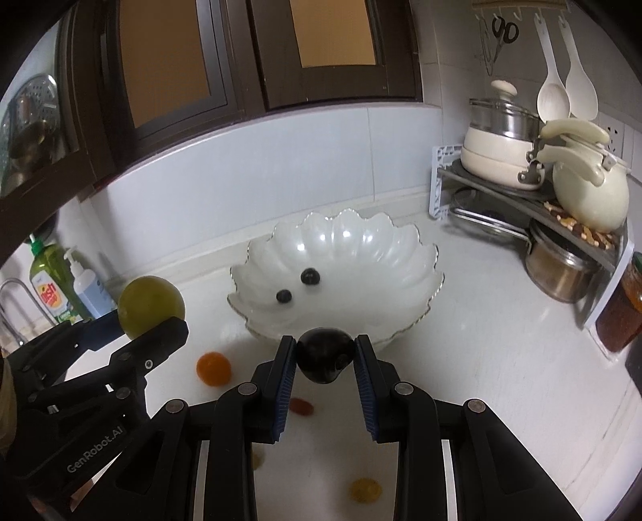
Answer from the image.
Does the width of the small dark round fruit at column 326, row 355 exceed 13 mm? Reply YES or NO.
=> YES
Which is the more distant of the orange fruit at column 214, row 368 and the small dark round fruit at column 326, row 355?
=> That would be the orange fruit.
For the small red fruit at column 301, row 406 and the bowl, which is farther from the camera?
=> The more distant is the bowl.
